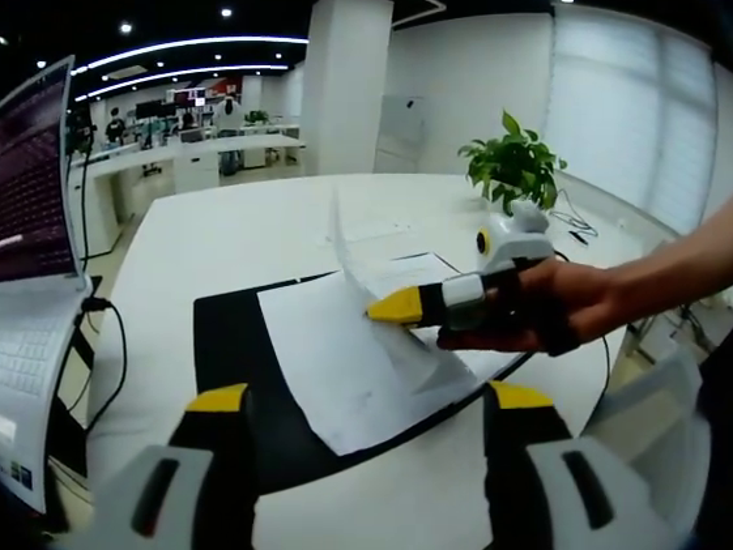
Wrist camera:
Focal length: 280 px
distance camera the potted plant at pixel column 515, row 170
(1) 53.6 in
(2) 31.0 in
2
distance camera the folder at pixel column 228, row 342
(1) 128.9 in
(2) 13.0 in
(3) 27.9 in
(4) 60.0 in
2
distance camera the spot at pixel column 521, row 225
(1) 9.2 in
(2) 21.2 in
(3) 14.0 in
1
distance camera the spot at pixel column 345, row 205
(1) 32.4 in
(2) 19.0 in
1
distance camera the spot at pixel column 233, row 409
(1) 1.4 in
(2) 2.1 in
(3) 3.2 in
3
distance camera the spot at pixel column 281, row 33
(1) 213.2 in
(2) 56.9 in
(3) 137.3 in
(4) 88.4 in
3
